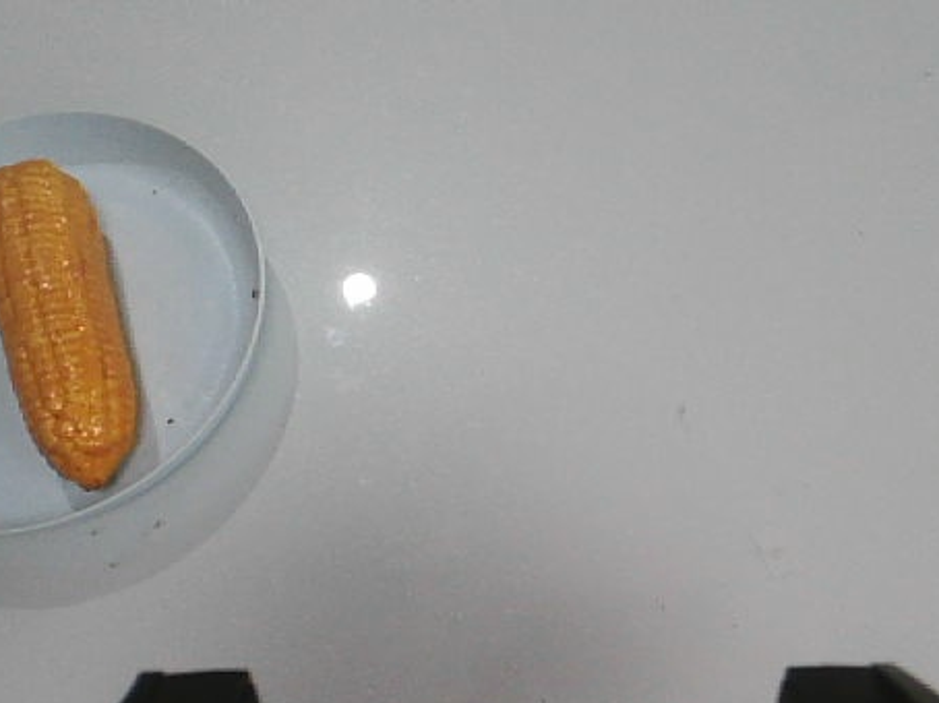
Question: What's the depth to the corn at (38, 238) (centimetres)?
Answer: approximately 37.6 cm

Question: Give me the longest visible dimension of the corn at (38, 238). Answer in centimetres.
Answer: approximately 12.8 cm

